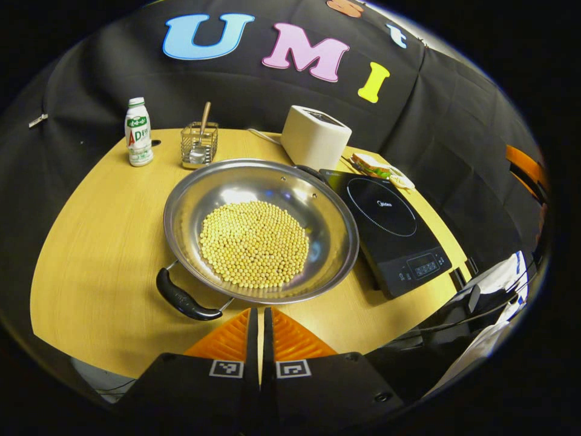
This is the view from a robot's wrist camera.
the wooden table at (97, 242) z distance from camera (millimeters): 190
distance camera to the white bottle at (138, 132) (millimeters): 288
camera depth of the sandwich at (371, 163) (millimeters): 594
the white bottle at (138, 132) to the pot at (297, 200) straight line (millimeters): 386
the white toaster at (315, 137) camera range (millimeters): 439
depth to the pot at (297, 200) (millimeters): 353
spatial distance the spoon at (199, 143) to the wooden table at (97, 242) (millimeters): 302
